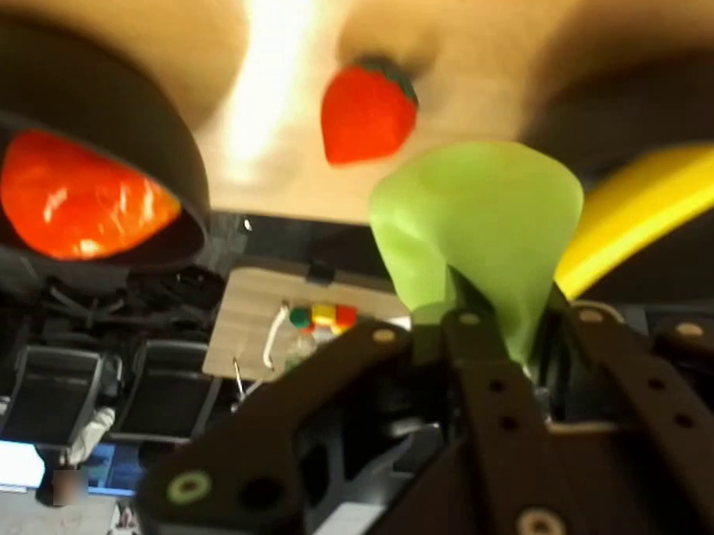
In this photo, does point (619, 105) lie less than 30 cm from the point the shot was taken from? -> Yes
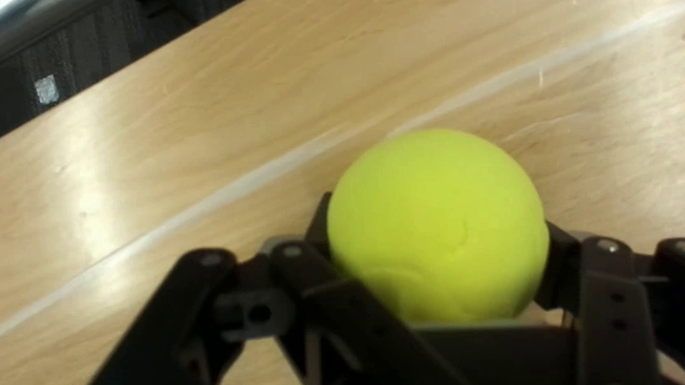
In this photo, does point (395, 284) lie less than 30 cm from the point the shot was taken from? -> Yes
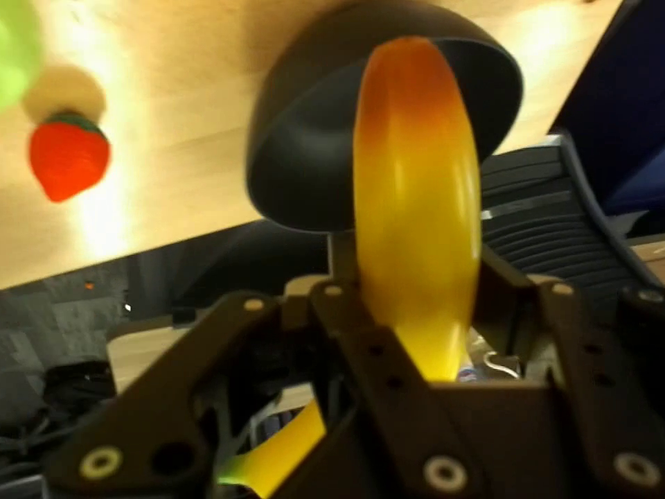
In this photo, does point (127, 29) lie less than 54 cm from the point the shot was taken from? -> Yes
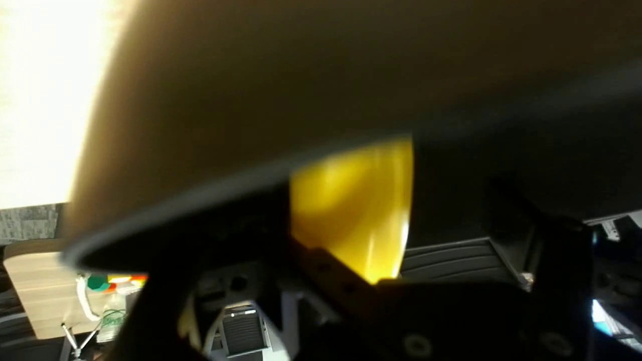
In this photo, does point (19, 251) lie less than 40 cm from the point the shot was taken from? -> No
